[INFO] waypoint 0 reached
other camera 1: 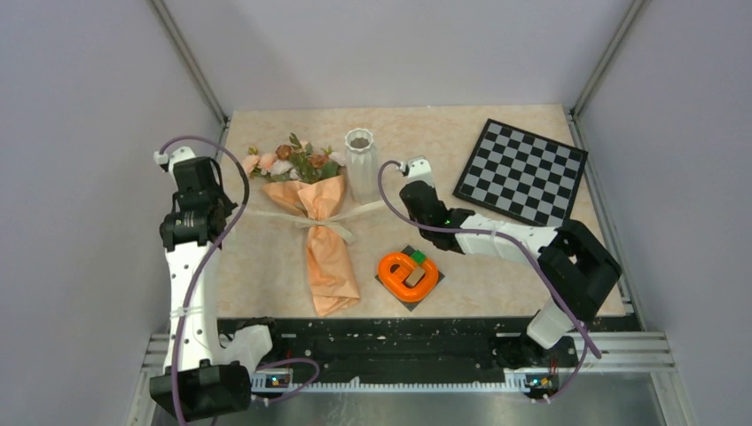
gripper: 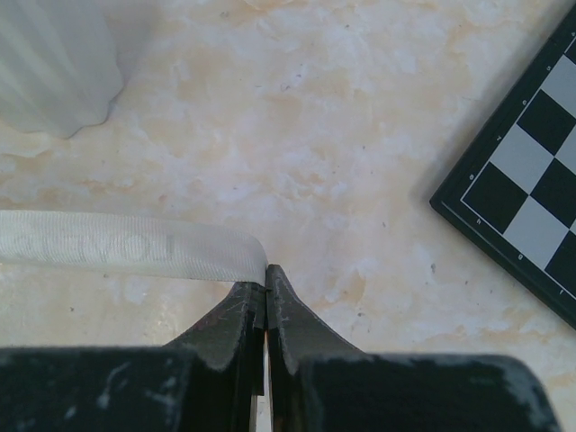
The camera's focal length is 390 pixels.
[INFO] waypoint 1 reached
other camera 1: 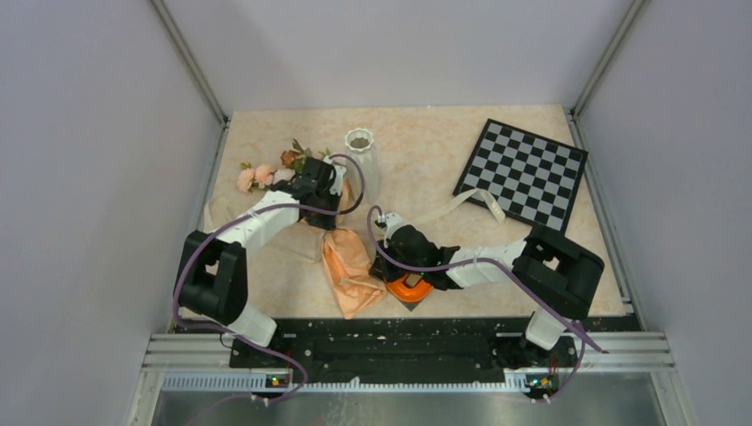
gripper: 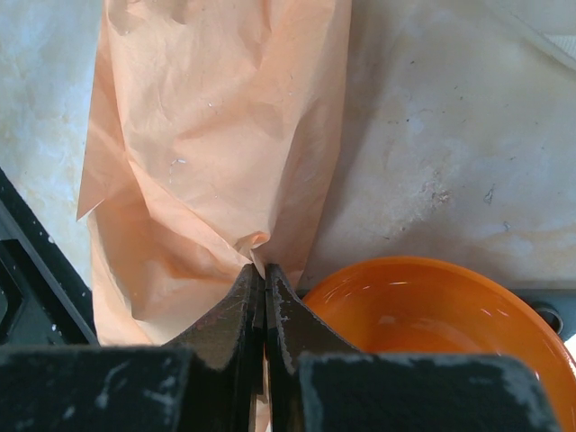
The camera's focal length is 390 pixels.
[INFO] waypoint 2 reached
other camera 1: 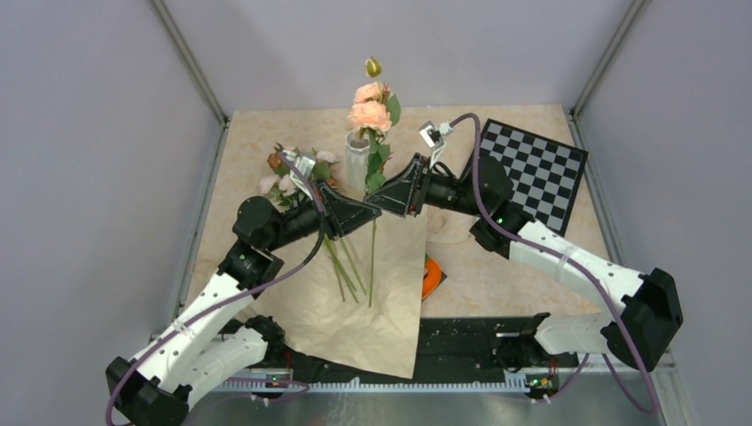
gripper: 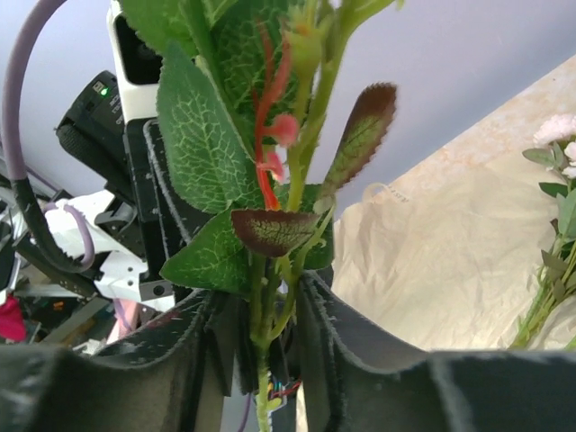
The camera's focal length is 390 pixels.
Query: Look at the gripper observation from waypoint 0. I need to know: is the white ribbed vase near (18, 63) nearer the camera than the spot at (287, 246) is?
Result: Yes.
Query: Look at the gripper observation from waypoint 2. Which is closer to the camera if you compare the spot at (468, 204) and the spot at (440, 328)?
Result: Looks like the spot at (440, 328).
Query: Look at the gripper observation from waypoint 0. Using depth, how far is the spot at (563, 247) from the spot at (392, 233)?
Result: Roughly 11.3 centimeters.
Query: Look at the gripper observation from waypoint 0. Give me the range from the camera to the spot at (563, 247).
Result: Depth: 26.1 centimeters.
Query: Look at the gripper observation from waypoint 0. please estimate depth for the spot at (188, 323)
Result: About 23.0 centimeters from the camera.
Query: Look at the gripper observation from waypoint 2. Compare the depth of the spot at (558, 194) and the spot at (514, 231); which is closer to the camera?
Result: the spot at (558, 194)
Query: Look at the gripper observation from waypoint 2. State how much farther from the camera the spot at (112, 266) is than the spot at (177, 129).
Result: It's 39.4 centimeters farther away.
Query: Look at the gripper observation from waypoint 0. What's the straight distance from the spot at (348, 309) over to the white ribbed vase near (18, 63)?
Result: Around 21.5 centimeters.
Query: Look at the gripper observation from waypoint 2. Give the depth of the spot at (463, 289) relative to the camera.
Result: Approximately 48.7 centimeters.
